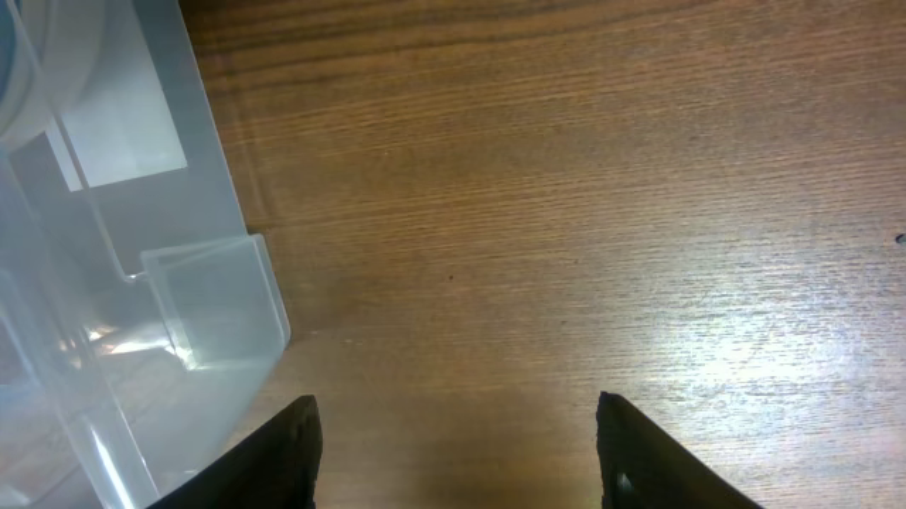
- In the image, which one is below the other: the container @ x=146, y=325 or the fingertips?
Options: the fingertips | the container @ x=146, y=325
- the fingertips
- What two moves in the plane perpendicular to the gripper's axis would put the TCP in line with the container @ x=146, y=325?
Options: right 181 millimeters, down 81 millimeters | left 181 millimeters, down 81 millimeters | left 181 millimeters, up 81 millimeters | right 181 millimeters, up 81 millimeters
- left 181 millimeters, down 81 millimeters
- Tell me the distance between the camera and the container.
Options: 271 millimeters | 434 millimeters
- 271 millimeters
